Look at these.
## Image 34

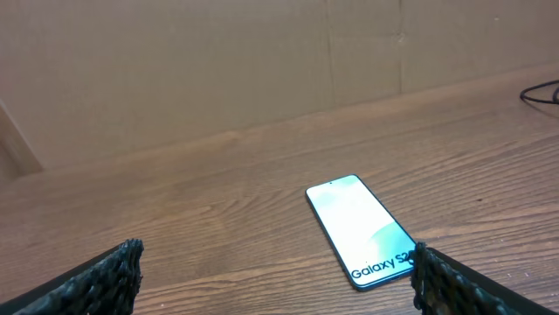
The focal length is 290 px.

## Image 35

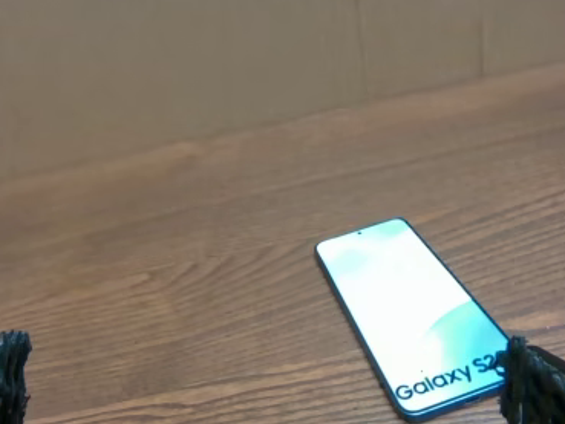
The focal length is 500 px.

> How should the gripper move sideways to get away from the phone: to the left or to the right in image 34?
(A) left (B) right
(A) left
